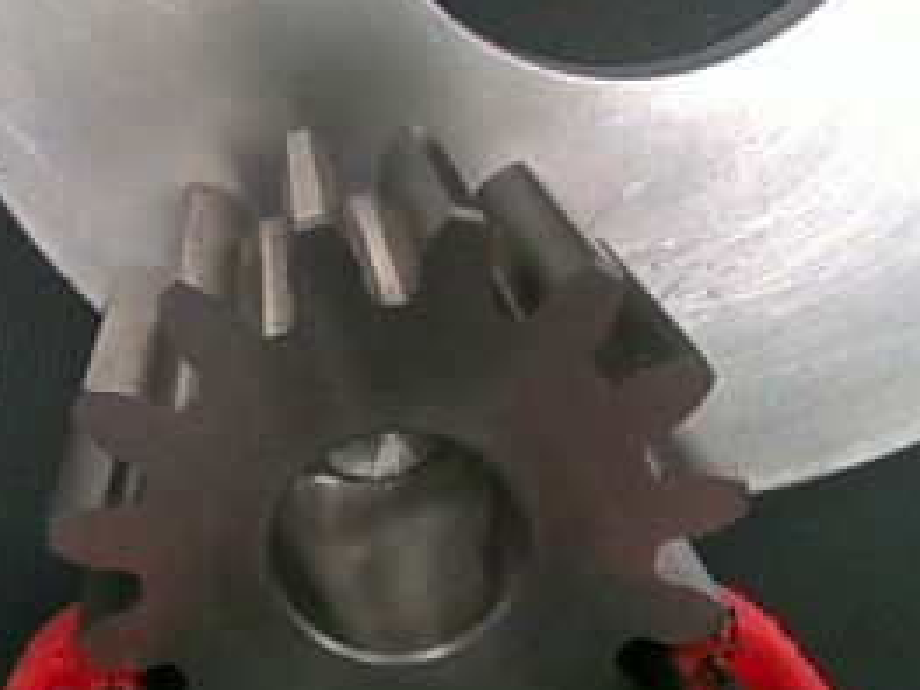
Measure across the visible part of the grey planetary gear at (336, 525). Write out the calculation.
Real span ≈ 3.6 cm
Edge pixels: (185, 677), (608, 254)
Span in the image = √((608 - 185)² + (677 - 254)²) = 598 px
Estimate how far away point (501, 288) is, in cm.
7.8
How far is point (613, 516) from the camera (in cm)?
7.9
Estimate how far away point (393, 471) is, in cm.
9.6
